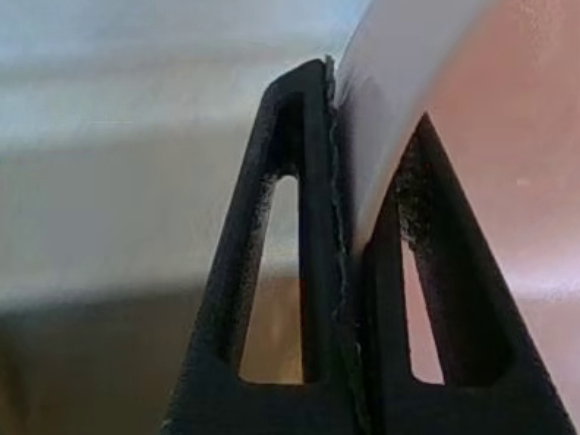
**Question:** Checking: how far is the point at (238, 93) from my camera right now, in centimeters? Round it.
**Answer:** The camera is 52 centimeters from the point at (238, 93).

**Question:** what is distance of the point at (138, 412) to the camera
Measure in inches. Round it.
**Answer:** 20 inches or so.

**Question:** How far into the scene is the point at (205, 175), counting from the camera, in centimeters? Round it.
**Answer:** That's 48 centimeters.

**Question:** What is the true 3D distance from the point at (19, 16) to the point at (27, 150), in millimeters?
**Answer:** The distance is about 70 millimeters.

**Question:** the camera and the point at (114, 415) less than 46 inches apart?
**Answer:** Yes

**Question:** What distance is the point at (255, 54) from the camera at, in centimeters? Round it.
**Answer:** It's roughly 51 centimeters from the lens.

